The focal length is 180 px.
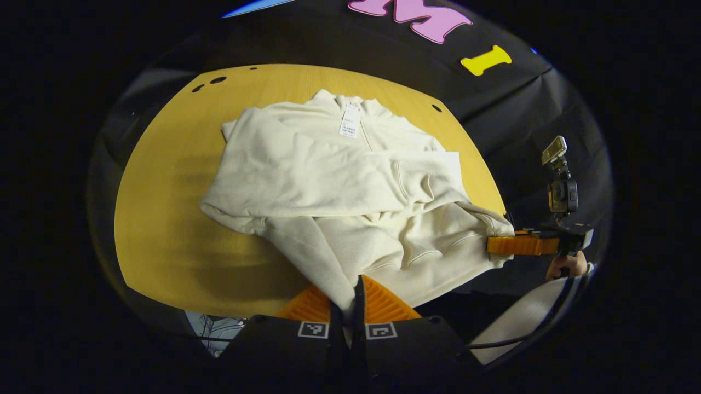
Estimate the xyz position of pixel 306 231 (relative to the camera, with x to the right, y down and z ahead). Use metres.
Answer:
(-0.042, 0.034, 0.170)

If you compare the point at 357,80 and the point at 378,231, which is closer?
the point at 378,231

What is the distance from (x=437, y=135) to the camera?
1.456 ft

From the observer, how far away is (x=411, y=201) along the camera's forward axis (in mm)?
267

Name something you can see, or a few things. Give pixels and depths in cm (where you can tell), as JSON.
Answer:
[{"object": "striped sleeve", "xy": [526, 317]}, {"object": "cream sweatshirt", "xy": [339, 180], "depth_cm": 25.6}, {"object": "yellow wooden table", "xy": [164, 180]}]

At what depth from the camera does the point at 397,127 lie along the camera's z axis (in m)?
0.385

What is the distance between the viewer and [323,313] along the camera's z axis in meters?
0.081

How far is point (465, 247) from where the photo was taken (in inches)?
8.26

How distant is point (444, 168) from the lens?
0.352m

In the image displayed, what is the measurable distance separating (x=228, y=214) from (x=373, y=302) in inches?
8.44

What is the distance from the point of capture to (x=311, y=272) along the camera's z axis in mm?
123

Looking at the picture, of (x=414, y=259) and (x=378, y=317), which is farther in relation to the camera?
(x=414, y=259)

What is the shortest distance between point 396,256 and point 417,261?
0.103 ft

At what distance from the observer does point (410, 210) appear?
0.269 m

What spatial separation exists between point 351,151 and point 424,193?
15.0cm

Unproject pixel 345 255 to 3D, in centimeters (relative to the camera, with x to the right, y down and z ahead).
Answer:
(-0.4, 6.3, 17.7)

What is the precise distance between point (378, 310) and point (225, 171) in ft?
0.875

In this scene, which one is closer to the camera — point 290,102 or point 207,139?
point 207,139
